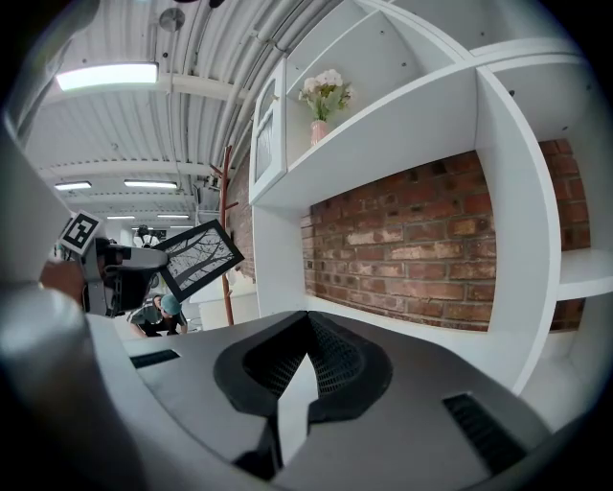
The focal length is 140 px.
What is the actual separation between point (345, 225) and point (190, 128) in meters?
2.749

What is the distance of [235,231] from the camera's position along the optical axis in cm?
234.6

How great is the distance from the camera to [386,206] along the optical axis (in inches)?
17.69

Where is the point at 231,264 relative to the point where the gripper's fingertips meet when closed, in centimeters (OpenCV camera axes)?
(-14.5, -0.5, 16.3)

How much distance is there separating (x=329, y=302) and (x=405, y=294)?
288 mm

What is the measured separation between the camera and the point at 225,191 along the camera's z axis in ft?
2.530

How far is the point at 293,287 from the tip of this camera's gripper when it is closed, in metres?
0.587

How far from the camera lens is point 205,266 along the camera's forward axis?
0.776 ft

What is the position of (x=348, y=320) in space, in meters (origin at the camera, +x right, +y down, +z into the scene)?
(0.029, 0.056, 0.092)

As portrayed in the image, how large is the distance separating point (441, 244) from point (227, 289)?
3.141ft

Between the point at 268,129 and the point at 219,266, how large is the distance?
496 millimetres

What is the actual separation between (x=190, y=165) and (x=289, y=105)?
3.340m

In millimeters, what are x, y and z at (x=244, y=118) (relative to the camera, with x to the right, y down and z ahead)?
(-702, -1377, 1276)

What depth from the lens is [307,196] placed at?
539 millimetres

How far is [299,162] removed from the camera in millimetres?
314

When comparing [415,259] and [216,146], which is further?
[216,146]

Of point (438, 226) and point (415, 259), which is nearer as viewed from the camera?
point (438, 226)

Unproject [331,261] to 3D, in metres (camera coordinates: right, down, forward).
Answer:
(0.115, 0.096, 0.654)

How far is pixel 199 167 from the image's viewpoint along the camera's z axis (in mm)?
2505

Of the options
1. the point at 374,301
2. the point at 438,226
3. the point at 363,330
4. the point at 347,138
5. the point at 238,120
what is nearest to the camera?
the point at 363,330

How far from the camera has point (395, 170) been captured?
13.45 inches

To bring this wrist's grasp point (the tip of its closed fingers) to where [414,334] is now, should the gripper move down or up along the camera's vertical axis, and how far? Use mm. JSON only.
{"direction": "down", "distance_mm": 204}

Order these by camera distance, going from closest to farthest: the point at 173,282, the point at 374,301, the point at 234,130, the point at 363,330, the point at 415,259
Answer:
the point at 363,330
the point at 173,282
the point at 415,259
the point at 374,301
the point at 234,130

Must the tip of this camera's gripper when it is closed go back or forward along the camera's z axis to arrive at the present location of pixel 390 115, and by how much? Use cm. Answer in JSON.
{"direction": "forward", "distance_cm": 5.9}

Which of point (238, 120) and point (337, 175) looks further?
point (238, 120)

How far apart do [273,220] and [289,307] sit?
411 millimetres

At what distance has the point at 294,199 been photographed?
22.45 inches
